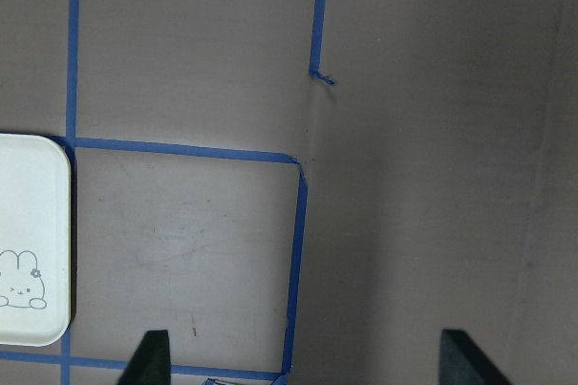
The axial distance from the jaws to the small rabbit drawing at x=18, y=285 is 299 mm.
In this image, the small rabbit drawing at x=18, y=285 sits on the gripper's left.
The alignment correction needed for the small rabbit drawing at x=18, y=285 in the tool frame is 287 mm left and 89 mm down.
